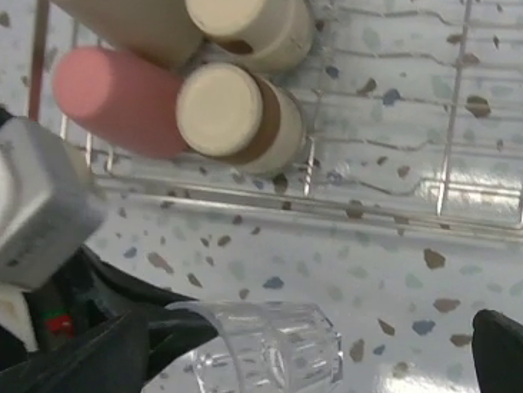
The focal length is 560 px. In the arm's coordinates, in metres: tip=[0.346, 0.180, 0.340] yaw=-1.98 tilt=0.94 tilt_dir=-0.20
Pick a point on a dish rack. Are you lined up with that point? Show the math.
Dish rack: at (440, 86)
Where the gripper would land if it went straight down: (424, 291)
Gap right in the image ≈ 0.016 m
Gap up in the image ≈ 0.167 m
Image right, in the arm's axes = (cos(yaw), sin(yaw)) = (cos(-1.98), sin(-1.98)) = (-0.398, -0.917)
Image up, in the arm's axes = (-sin(yaw), cos(yaw)) = (0.917, -0.398)
Move = gap right * image right + gap up * image up = 0.016 * (-0.398, -0.917) + 0.167 * (0.917, -0.398) = (0.147, -0.081) m
Goal = tip + move = (0.346, 0.180) + (0.147, -0.081) = (0.493, 0.099) m
Length of the move = sqrt(0.147^2 + (-0.081)^2) = 0.168 m
Lined up (within 0.02 m)? 0.168 >= 0.02, so no
